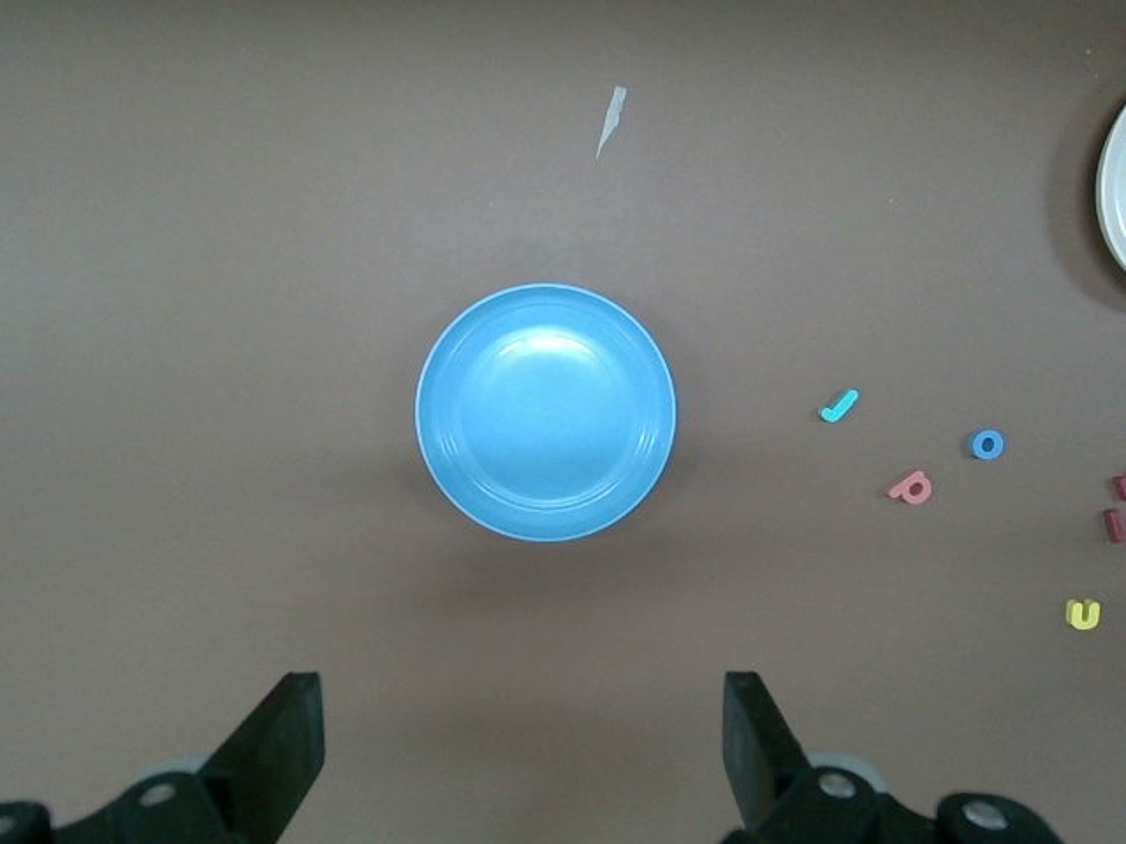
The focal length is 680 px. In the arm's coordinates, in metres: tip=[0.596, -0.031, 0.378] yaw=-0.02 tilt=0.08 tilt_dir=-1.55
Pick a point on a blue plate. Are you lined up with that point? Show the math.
Blue plate: pixel (546, 405)
Spot straight below the gripper: (553, 428)
Gap right in the image ≈ -0.005 m
Gap up in the image ≈ 0.019 m
Image right, in the arm's axes = (cos(yaw), sin(yaw)) = (cos(-0.02), sin(-0.02)) = (1.000, -0.020)
Image up, in the arm's axes = (-sin(yaw), cos(yaw)) = (0.020, 1.000)
Move = gap right × image right + gap up × image up = -0.005 × (1.000, -0.020) + 0.019 × (0.020, 1.000) = (-0.005, 0.019) m
New position = tip + move = (0.596, -0.031) + (-0.005, 0.019) = (0.591, -0.012) m
Length of the move = √((-0.005)² + 0.019²) = 0.01965 m
Lined up (within 0.02 m)? 0.01965 < 0.02, so yes
